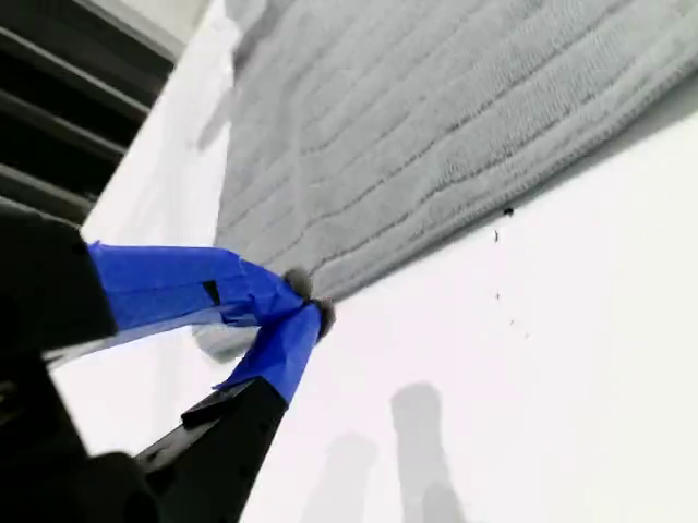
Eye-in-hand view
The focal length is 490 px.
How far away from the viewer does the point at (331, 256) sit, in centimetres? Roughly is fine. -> 22 centimetres
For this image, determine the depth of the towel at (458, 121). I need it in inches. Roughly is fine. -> 8 inches
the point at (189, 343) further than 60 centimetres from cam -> no
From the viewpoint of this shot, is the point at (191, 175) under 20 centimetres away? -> no
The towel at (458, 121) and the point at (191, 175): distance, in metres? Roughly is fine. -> 0.27 metres
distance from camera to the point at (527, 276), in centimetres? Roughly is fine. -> 15 centimetres
